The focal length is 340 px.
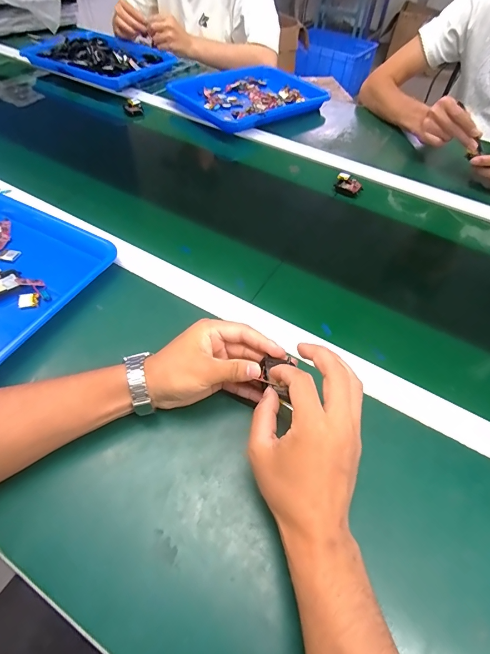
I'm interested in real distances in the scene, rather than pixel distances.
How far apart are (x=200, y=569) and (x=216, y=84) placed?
93.1 centimetres

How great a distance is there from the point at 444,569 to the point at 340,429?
0.551 feet

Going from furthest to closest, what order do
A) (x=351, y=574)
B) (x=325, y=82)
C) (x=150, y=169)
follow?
(x=325, y=82) > (x=150, y=169) > (x=351, y=574)

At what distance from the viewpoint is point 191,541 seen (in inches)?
11.28

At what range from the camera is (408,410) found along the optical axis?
36.5 centimetres

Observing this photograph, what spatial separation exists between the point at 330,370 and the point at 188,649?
22.8cm

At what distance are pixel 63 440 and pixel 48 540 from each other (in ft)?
0.264

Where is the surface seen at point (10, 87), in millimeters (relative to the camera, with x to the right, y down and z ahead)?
(-703, -719, 1017)

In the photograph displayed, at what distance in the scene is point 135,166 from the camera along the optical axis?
1.100 m

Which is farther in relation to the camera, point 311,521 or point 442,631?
point 442,631

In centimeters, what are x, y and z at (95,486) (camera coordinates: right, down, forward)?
(-13.7, 14.5, 30.9)

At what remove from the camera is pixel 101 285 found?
438 mm

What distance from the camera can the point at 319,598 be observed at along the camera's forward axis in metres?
0.218

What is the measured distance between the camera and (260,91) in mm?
805

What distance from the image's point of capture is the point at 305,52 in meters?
2.118

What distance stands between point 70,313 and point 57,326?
21 millimetres

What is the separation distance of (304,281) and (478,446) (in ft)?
0.885

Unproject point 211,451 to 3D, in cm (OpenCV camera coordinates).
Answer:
(-3.2, 12.1, 32.8)

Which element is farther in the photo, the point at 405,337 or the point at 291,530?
the point at 405,337

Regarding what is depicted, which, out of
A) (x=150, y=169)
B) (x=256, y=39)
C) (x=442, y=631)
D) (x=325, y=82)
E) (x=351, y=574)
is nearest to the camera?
(x=351, y=574)

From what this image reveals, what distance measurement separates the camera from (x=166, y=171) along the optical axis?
1.157 metres

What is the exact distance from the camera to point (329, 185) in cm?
62.2

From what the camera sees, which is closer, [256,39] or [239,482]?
[239,482]
